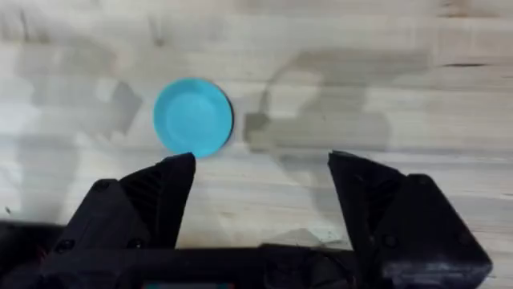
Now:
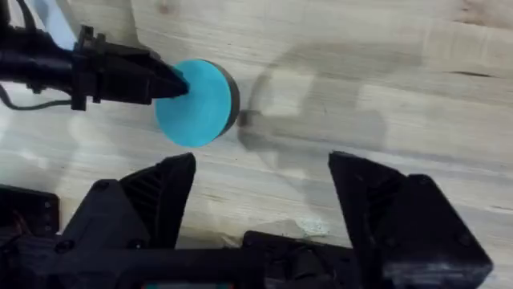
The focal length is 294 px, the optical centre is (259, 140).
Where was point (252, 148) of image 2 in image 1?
[259, 162]
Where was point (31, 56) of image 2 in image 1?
moved
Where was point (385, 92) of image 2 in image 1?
[382, 93]
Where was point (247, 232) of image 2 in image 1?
[260, 244]
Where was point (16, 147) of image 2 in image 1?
[34, 185]
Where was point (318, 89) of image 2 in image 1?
[316, 97]
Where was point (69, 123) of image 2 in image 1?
[82, 156]
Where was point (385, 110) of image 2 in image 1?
[383, 110]
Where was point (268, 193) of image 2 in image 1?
[279, 205]
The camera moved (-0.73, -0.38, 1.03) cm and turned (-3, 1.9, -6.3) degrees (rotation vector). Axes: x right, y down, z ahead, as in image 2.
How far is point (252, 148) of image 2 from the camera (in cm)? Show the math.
Same point in image 1: (259, 162)
Lens distortion: small
With the camera's turn undone = (259, 162) rotated by (3, -1.9, 6.3) degrees = (248, 146)
Disparity in x = 248 - 252 = -4 px, too small to triangulate
Depth ≈ 41.9 cm
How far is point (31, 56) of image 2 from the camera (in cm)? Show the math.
Same point in image 1: it moved, so can't triangulate
Depth ≈ 27.5 cm
